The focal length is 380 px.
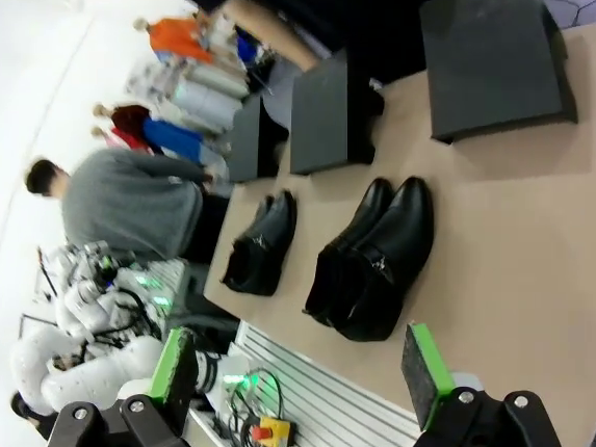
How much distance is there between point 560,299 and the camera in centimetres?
35.4

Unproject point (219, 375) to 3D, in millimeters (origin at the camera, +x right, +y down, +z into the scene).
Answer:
(-230, 453, 1040)

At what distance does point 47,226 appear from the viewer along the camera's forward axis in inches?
168.77

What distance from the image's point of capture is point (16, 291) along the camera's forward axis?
392.3cm

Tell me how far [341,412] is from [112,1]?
248.91 inches

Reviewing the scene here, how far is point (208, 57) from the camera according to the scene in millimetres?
4132

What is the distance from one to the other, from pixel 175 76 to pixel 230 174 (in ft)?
14.441

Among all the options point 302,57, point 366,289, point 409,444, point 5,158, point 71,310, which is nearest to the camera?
point 366,289

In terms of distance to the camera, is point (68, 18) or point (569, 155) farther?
point (68, 18)

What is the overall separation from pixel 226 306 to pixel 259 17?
0.798 meters

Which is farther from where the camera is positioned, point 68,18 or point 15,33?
point 68,18

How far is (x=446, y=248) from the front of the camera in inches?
20.56

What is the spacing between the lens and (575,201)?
36.9cm

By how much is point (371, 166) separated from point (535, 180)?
1.138 feet

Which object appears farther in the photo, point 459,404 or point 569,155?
point 569,155

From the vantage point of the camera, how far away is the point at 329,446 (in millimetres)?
739

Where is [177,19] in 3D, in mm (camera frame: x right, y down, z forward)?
(-1428, -2469, 3906)

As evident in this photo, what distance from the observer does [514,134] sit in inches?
18.54

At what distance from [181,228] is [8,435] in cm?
396.9

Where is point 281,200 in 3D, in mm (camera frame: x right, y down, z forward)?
(-40, -57, 917)

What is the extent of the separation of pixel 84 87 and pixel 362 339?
5622 mm

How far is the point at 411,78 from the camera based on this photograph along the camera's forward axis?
70.4 centimetres

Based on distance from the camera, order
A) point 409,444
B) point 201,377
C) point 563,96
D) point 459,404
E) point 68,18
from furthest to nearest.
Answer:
point 68,18
point 201,377
point 409,444
point 563,96
point 459,404
